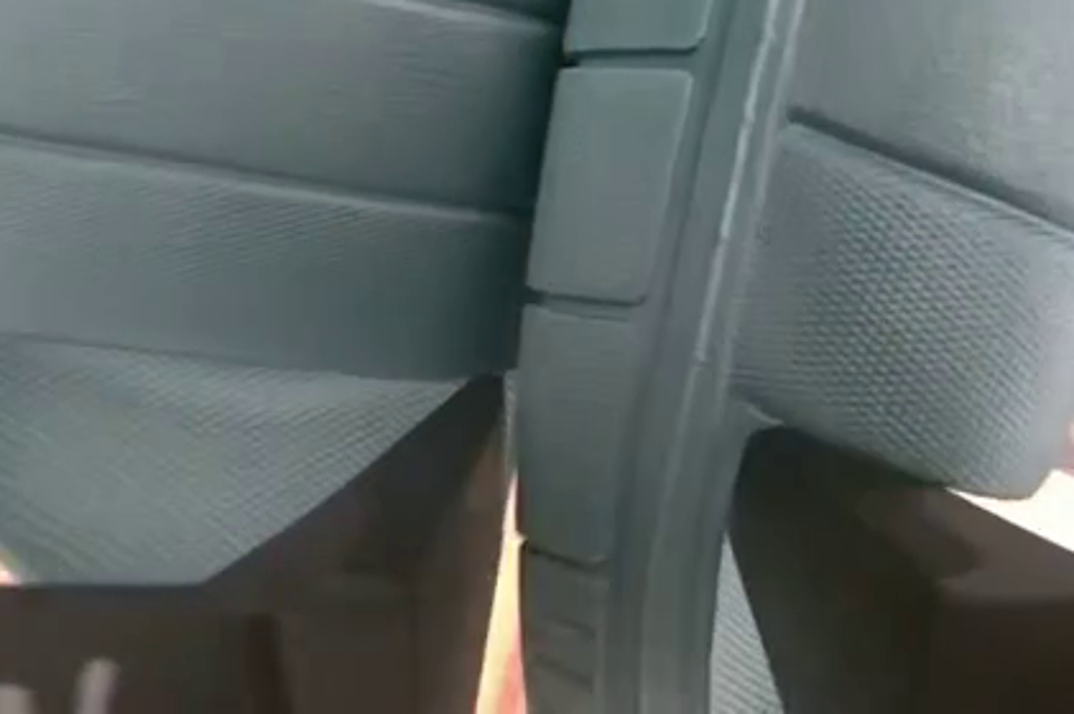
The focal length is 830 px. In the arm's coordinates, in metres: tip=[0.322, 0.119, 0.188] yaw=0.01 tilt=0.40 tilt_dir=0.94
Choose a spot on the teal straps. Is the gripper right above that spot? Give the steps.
Teal straps: at (167, 179)
Spot straight below the gripper: (623, 399)
Gap right in the picture ≈ -0.058 m
Gap up in the picture ≈ 0.030 m
Picture right, in the arm's axes = (cos(yaw), sin(yaw)) = (cos(0.01), sin(0.01)) = (1.000, 0.010)
Picture up, in the arm's axes = (-sin(yaw), cos(yaw)) = (-0.010, 1.000)
Move = gap right * picture right + gap up * picture up = -0.058 * (1.000, 0.010) + 0.030 * (-0.010, 1.000) = (-0.058, 0.029) m
New position = tip + move = (0.322, 0.119) + (-0.058, 0.029) = (0.264, 0.148) m
Distance to move = sqrt((-0.058)^2 + 0.029^2) = 0.065 m
Lined up (within 0.02 m)? 0.065 >= 0.02, so no
